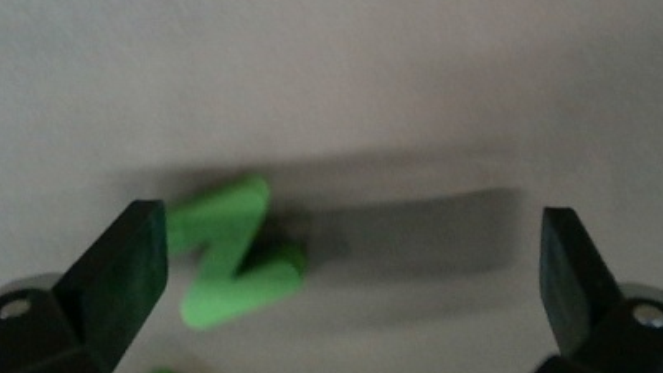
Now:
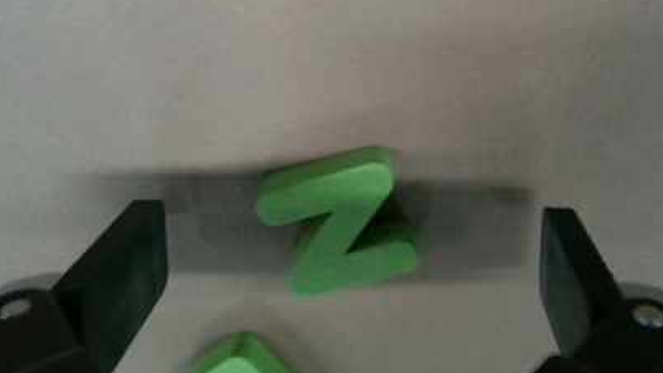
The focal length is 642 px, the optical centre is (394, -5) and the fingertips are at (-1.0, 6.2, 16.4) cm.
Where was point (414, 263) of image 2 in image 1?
[298, 286]
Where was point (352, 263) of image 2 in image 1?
[239, 290]
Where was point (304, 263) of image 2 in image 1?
[197, 293]
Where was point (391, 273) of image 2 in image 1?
[277, 297]
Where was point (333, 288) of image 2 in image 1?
[228, 315]
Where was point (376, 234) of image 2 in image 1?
[260, 259]
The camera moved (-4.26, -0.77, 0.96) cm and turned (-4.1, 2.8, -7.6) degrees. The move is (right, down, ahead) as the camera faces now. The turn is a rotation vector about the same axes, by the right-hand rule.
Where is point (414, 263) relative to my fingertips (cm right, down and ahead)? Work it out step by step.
Same point in image 1: (298, 286)
Lens distortion: small
Corrected for the turn = (298, 286) rotated by (4.1, -2.8, 7.6) degrees = (235, 218)
Shift in x = 235 - 414 = -179 px
Pixels from centre = 235 - 394 = -159 px
Depth = (focal length * move right - pixels from centre * move ahead) / shift = (642 * (-4.26) - (-159) * 0.96) / (-179) = (-2734.92 - (-152.64)) / (-179) = -2582.28 / (-179) = 14.4 cm
Right of the camera = (x - centre x) * depth / focal length = (414 - 394) * 14.4 / 642 = 0.4 cm
Down from the camera = (y - centre y) * depth / focal length = (263 - (-5)) * 14.4 / 642 = 6.0 cm
From the fingertips = (right, down, depth) - fingertips = (0.4, 6.0, 14.4) - (-1.0, 6.2, 16.4) = (1.4, -0.2, -2.0) cm
If I closed now, would that point be between the fingertips? yes
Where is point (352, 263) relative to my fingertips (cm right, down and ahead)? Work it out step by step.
Same point in image 1: (239, 290)
Lens distortion: small
Corrected for the turn = (239, 290) rotated by (4.1, -2.8, 7.6) degrees = (176, 215)
Shift in x = 176 - 352 = -176 px
Pixels from centre = 176 - 394 = -218 px
Depth = (focal length * move right - pixels from centre * move ahead) / shift = (642 * (-4.26) - (-218) * 0.96) / (-176) = (-2734.92 - (-209.28)) / (-176) = -2525.64 / (-176) = 14.4 cm
Right of the camera = (x - centre x) * depth / focal length = (352 - 394) * 14.4 / 642 = -0.9 cm
Down from the camera = (y - centre y) * depth / focal length = (263 - (-5)) * 14.4 / 642 = 6.0 cm
From the fingertips = (right, down, depth) - fingertips = (-0.9, 6.0, 14.4) - (-1.0, 6.2, 16.4) = (0.1, -0.2, -2.0) cm
If I closed now, would that point be between the fingertips? yes
